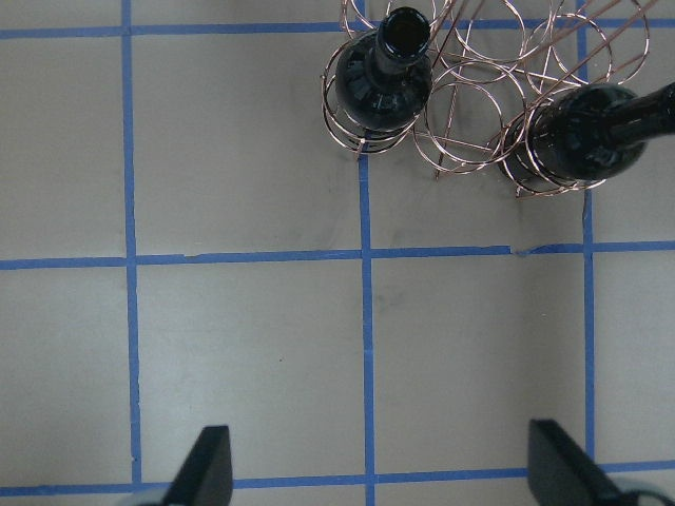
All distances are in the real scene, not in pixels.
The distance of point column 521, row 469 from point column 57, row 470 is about 49.0 centimetres.
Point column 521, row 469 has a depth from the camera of 52.2 centimetres.
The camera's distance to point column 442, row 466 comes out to 51.9 centimetres.
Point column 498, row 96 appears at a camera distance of 51.6 centimetres.
